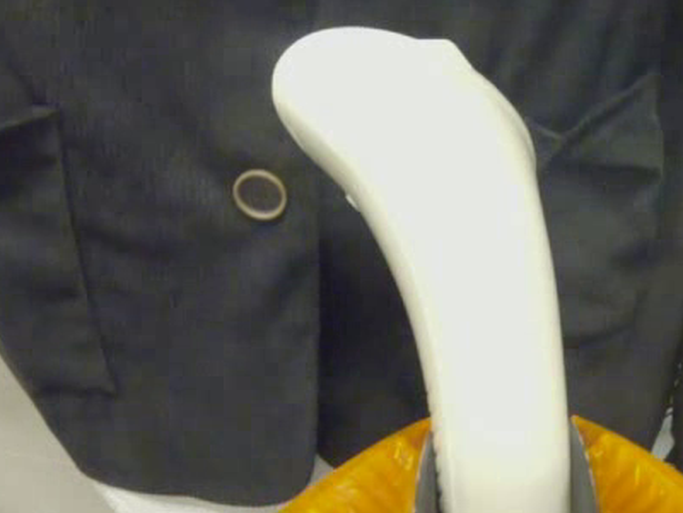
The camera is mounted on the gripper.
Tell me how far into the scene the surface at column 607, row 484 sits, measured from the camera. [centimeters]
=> 9.9 cm
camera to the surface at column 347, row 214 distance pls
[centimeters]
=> 22.2 cm
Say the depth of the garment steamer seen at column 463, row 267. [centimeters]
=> 12.0 cm
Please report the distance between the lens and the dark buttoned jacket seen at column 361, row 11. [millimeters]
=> 189 mm
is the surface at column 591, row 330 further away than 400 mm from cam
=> No
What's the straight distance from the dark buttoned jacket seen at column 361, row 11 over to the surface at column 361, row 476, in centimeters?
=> 17.7 cm
